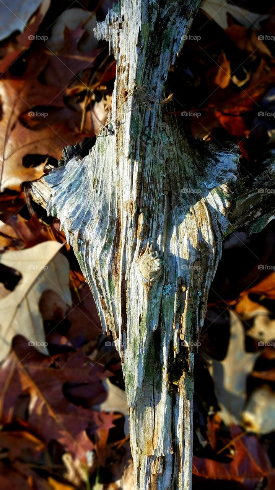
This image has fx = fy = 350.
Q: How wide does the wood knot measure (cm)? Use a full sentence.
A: The width of the wood knot is 1.5 centimeters.
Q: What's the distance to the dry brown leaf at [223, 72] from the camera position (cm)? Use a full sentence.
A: The estimated depth of the dry brown leaf at [223, 72] from the camera is 25.1 centimeters.
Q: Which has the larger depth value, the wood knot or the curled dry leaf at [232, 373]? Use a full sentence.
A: Of the wood knot and the curled dry leaf at [232, 373], the one sitting further away is the curled dry leaf.
